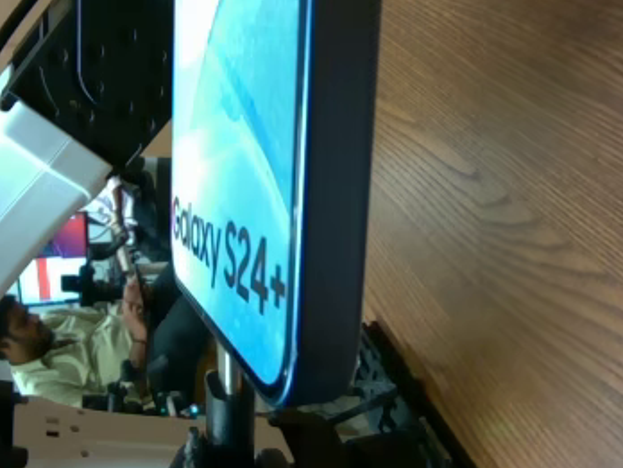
Say the depth of the surface at (503, 442). [cm] -> 45 cm
Where along the depth axis is the surface at (101, 54), counting from the camera (cm)? -> 23 cm
What's the depth of the surface at (419, 411) in this frame (cm)? -> 53 cm
Where along the depth axis is the surface at (165, 352), counting from the camera (cm)? -> 189 cm
